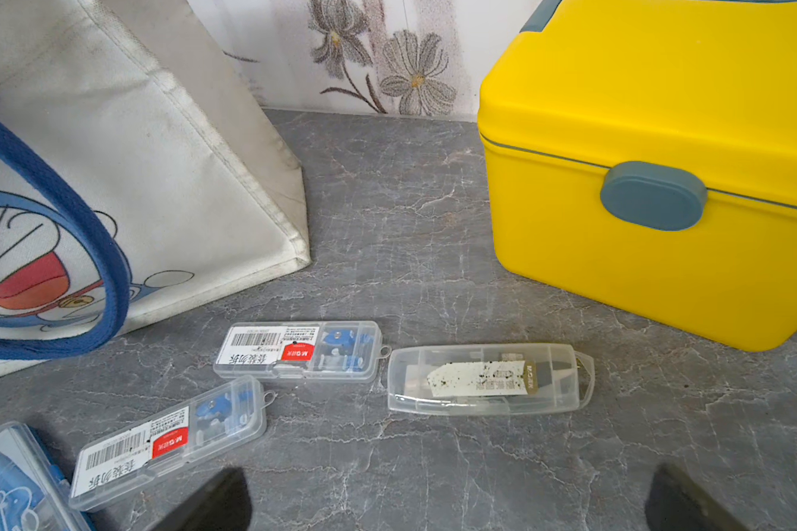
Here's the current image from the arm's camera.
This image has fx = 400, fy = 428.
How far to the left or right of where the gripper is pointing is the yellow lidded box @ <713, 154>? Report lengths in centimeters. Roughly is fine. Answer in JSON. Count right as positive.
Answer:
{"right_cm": 12}
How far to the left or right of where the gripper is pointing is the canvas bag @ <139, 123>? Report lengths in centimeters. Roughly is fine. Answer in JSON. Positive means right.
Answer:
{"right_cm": -19}
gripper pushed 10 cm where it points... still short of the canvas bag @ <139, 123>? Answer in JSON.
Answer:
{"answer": true}
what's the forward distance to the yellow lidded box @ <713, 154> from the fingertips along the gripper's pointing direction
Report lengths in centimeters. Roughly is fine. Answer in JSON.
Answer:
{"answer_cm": 12}
